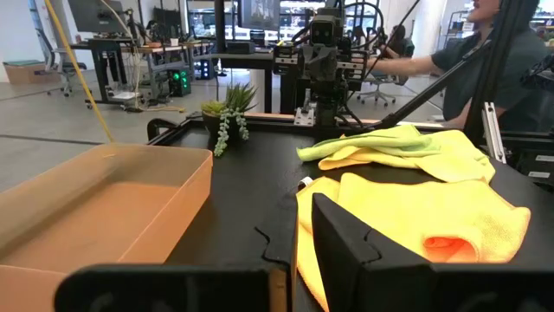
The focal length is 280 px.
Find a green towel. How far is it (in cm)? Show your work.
Position in the image: (399, 141)
Edges: (316, 144), (432, 140)
Apparent span = sqrt((432 - 316)^2 + (144 - 140)^2) = 116 px
Real span: about 23.6 cm
Distance = focal length * real span / apparent span = 280 * 23.6 / 116 = 57.0 cm
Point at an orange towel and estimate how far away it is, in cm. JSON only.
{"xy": [434, 232], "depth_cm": 31.8}
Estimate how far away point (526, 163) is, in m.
0.686
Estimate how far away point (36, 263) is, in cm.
30.2
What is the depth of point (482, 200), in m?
0.413
